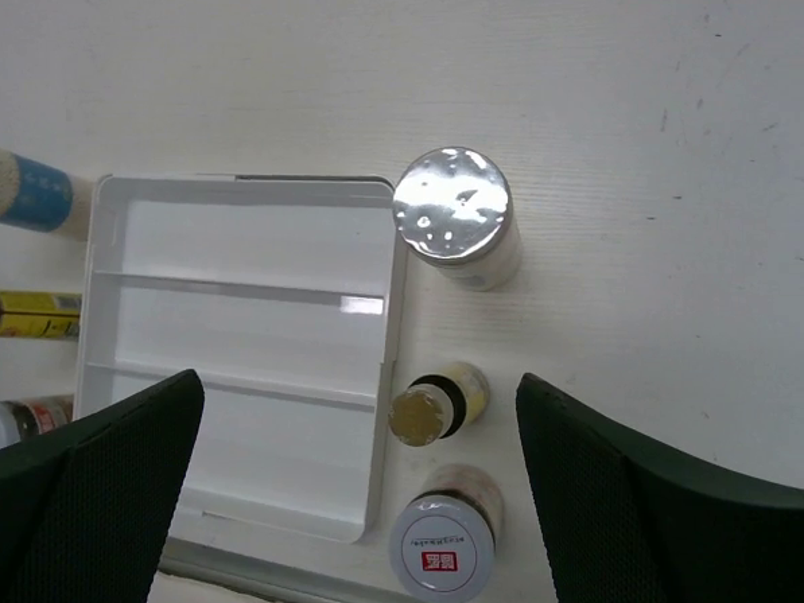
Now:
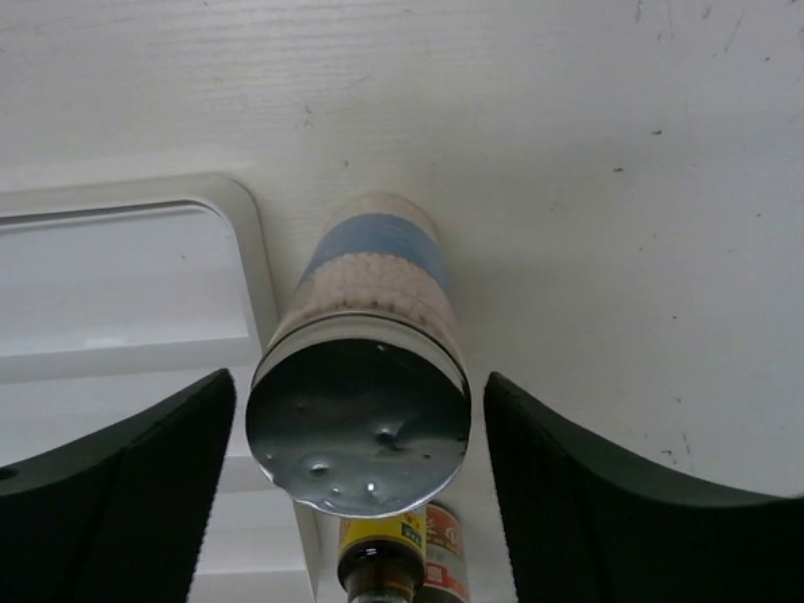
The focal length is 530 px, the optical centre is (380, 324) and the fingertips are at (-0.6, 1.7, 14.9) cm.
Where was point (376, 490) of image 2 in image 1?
[450, 239]
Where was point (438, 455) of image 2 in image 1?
[487, 216]
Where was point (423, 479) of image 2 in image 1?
[476, 233]
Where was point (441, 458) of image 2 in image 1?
[490, 219]
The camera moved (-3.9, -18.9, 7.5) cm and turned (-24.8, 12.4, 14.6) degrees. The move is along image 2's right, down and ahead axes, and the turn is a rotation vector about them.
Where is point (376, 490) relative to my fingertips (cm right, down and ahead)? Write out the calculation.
Same point in image 1: (450, 239)
Lens distortion: small
Corrected for the turn = (450, 239) rotated by (24.8, -12.4, -14.6) degrees = (275, -33)
Parallax in y = -33 - 490 = -523 px
Pixels from centre = -33 - 324 = -357 px
Depth = (focal length * move down - pixels from centre * move ahead) / parallax = (530 * (-18.9) - (-357) * 7.5) / (-523) = (-10017 - (-2677.5)) / (-523) = -7339.5 / (-523) = 14.0 cm
Right of the camera = (x - centre x) * depth / focal length = (376 - 380) * 14.0 / 530 = -0.1 cm
Down from the camera = (y - centre y) * depth / focal length = (490 - 324) * 14.0 / 530 = 4.4 cm
Offset = (right, down, depth) - fingertips = (-0.1, 4.4, 14.0) - (-0.6, 1.7, 14.9) = (0.5, 2.7, -0.9) cm
If I closed now, would that point be between the fingertips? maybe
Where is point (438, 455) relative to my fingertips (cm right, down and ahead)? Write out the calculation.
Same point in image 1: (487, 216)
Lens distortion: small
Corrected for the turn = (487, 216) rotated by (24.8, -12.4, -14.6) degrees = (310, -74)
Parallax in y = -74 - 455 = -529 px
Pixels from centre = -74 - 324 = -398 px
Depth = (focal length * move down - pixels from centre * move ahead) / parallax = (530 * (-18.9) - (-398) * 7.5) / (-529) = (-10017 - (-2985)) / (-529) = -7032 / (-529) = 13.3 cm
Right of the camera = (x - centre x) * depth / focal length = (438 - 380) * 13.3 / 530 = 1.5 cm
Down from the camera = (y - centre y) * depth / focal length = (455 - 324) * 13.3 / 530 = 3.3 cm
Offset = (right, down, depth) - fingertips = (1.5, 3.3, 13.3) - (-0.6, 1.7, 14.9) = (2.1, 1.6, -1.6) cm
If I closed now, would that point be between the fingertips? maybe
